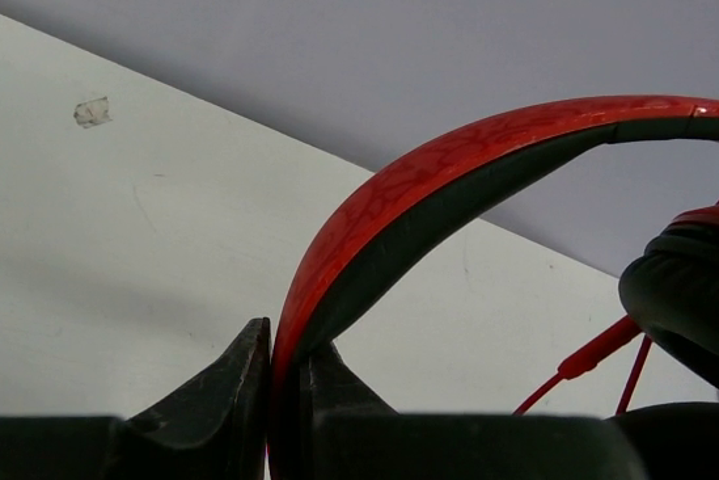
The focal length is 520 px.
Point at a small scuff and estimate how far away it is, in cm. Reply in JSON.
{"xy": [91, 113], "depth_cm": 39.9}
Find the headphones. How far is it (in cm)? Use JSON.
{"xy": [679, 289], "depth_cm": 12.2}
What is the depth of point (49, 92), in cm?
38.8
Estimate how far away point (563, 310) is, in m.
0.589
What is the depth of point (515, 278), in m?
0.564
